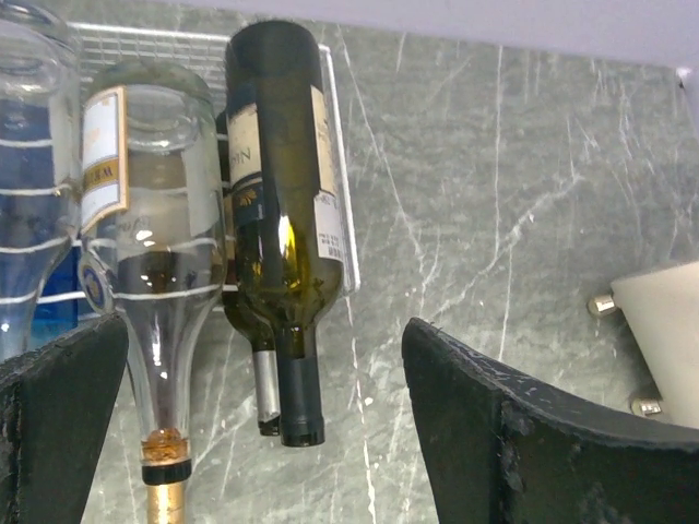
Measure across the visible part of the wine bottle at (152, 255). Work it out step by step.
Actual size ≈ 26.0 cm
Edge pixels: (144, 482), (160, 62)
Size in the image = √((160 − 144)² + (482 − 62)²) = 420 px
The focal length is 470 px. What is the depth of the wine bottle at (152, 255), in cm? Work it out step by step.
Distance = focal length × actual size / size in the image = 470 × 26.0 / 420 = 29.1 cm
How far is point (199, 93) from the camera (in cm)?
32.6
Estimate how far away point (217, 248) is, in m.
0.31
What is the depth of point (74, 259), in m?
0.33
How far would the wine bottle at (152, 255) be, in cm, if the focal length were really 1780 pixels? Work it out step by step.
Distance = focal length × actual size / size in the image = 1780 × 26.0 / 420 = 110.2 cm
